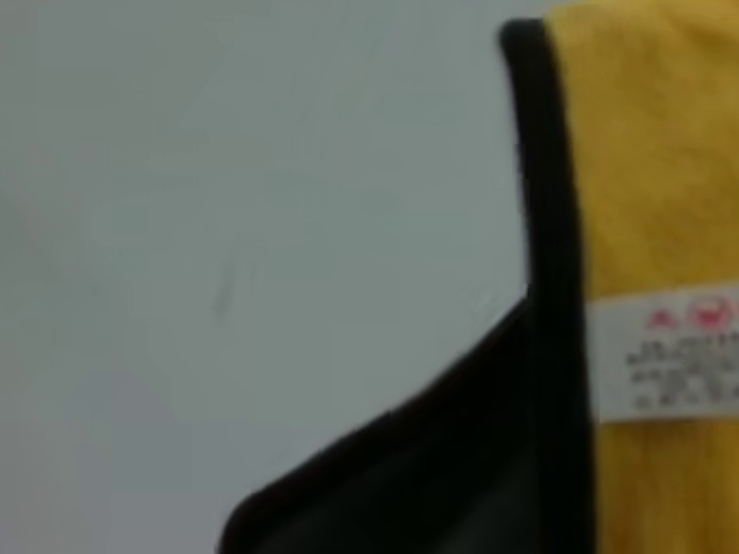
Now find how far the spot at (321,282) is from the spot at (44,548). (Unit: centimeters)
24.1
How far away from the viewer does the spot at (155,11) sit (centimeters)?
77.7
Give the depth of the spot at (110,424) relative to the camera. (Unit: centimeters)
79.2
